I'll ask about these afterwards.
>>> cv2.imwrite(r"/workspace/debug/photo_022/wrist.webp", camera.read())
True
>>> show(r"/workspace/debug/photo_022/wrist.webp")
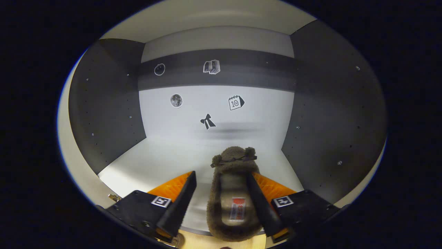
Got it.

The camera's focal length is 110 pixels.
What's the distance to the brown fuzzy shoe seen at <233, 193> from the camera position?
9.9cm
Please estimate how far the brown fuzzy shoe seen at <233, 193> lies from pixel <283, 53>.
36.7cm
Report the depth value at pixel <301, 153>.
20.0cm
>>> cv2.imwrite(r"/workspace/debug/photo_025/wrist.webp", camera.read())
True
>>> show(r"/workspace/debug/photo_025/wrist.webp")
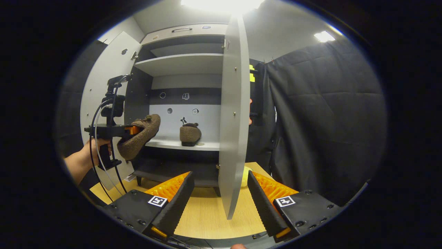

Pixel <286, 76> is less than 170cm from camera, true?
Yep
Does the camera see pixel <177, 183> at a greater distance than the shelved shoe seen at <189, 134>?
Nope
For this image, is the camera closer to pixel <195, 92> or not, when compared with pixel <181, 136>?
Nope
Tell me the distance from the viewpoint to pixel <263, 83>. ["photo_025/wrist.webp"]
110.1cm
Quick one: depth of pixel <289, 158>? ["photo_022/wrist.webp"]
25.7cm
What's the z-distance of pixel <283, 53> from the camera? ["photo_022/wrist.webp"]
20.4cm
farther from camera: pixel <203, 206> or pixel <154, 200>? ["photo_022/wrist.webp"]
Pixel <203, 206>
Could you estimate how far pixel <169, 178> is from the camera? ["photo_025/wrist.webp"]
42.2cm
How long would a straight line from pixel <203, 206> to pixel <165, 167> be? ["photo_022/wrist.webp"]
15.5cm
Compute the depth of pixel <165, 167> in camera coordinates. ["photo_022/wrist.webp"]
24.1cm
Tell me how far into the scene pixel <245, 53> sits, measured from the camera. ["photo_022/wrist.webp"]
22.3cm
